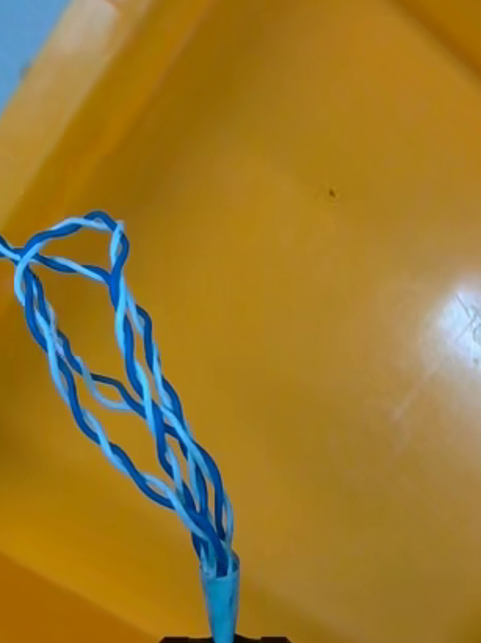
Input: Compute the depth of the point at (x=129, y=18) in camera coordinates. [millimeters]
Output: 162 mm
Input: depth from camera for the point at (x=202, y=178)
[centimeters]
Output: 23.0 cm
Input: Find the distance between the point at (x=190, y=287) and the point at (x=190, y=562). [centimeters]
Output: 11.9 cm
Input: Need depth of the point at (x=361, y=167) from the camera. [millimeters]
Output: 234 mm
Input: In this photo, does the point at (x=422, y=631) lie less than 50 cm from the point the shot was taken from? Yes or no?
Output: Yes
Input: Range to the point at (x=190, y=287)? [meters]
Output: 0.238 m
